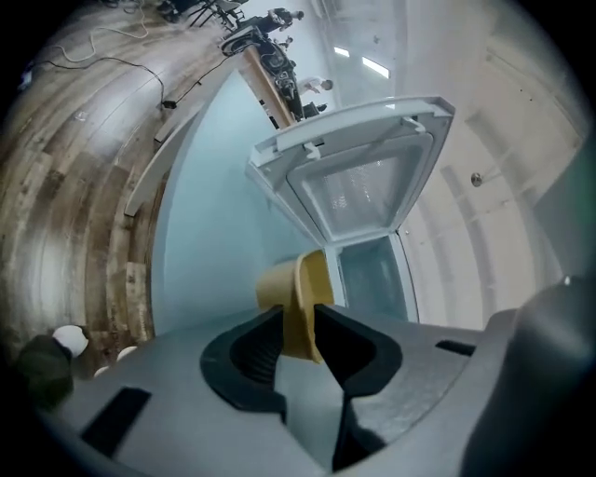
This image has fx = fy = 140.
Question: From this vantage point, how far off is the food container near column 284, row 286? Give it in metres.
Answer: From the lens, the food container near column 284, row 286 is about 0.116 m away.

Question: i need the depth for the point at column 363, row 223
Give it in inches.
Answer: In camera coordinates, the point at column 363, row 223 has a depth of 13.0 in.

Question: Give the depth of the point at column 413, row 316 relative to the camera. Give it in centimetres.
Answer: From the viewpoint of this photo, the point at column 413, row 316 is 30.3 cm away.

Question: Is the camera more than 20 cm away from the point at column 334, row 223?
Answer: Yep.

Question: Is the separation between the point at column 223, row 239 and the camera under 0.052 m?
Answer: Nope.

